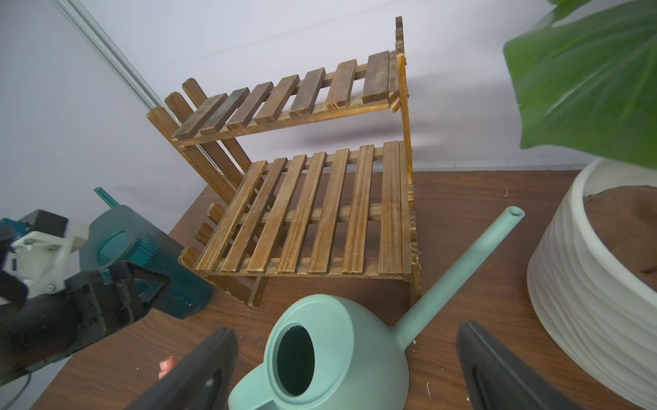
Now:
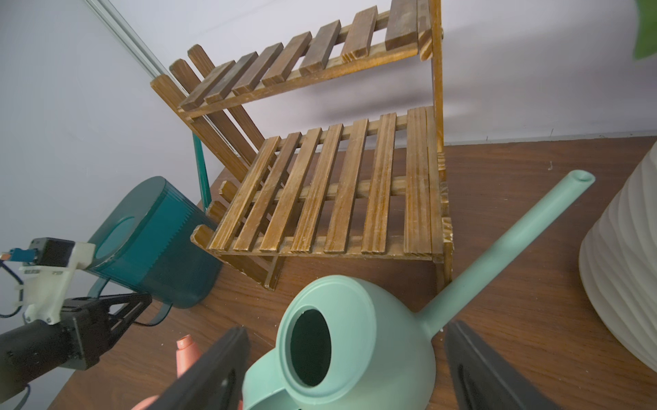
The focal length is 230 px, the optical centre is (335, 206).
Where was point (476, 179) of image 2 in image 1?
[445, 203]
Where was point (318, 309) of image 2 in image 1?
[302, 326]
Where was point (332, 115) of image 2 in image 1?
[317, 140]
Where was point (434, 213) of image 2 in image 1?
[405, 238]
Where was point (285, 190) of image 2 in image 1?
[271, 213]
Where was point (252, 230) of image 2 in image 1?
[239, 251]
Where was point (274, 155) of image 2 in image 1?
[261, 178]
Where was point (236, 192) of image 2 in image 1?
[223, 214]
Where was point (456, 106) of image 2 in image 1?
[426, 138]
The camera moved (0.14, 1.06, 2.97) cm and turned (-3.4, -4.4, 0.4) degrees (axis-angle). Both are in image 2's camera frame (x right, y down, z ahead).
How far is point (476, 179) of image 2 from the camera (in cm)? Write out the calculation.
In image 1: (445, 203)
Lens distortion: small
Corrected for the turn = (445, 203) rotated by (3.4, 4.4, -0.4) degrees = (468, 188)
Disparity in y = 188 - 179 = 9 px, too small to triangulate
Estimated depth ≈ 39.3 cm
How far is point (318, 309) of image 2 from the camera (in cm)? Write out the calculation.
In image 1: (302, 326)
Lens distortion: small, but non-square pixels can throw off triangulation
Estimated depth ≈ 18.6 cm
